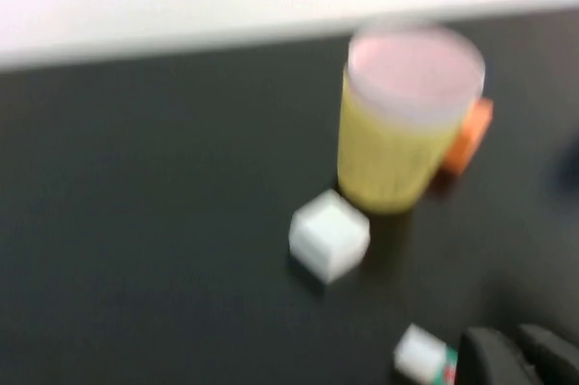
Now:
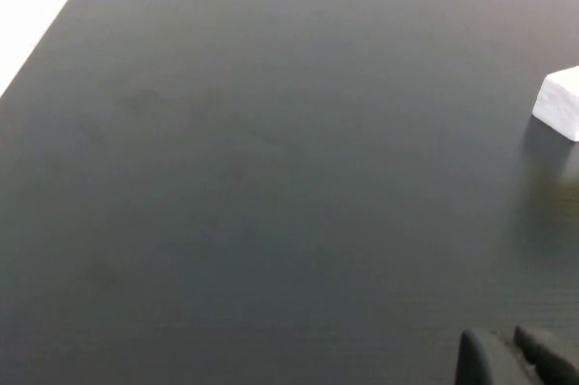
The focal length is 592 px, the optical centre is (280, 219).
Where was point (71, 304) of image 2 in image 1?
out of view
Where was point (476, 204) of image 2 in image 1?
out of view
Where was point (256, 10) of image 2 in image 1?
out of view
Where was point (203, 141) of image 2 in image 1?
out of view
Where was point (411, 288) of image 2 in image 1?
out of view
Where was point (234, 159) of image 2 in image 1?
out of view
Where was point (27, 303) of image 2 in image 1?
out of view
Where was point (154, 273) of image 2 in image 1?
out of view
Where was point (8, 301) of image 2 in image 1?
out of view
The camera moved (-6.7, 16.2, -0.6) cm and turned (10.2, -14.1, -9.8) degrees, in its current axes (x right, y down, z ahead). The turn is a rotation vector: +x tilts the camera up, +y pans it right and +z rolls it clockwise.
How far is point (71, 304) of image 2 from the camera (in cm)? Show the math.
Same point in image 1: out of view, so can't triangulate
Estimated depth: about 25.0 cm
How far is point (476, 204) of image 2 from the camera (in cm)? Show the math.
Same point in image 1: out of view, so can't triangulate
Estimated depth: about 30.4 cm
